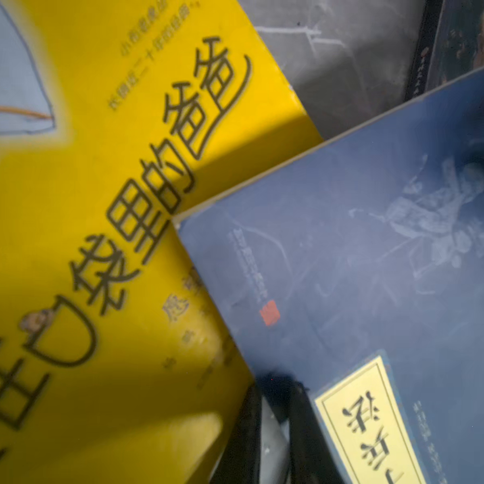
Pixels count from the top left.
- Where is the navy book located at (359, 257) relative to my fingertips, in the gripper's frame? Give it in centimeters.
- The gripper should go 3.1 cm to the right, 4.0 cm up and 2.4 cm forward.
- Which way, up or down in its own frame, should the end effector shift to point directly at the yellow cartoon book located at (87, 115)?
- Move the gripper up.
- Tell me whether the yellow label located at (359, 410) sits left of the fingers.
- no
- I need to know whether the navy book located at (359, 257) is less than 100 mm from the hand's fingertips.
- yes
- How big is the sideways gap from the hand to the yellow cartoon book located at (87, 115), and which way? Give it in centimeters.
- It's 4.6 cm to the left.
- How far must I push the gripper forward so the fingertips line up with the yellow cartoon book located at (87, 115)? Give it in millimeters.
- Approx. 13 mm.
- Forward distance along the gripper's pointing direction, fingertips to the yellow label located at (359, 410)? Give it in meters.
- Close to 0.006 m.
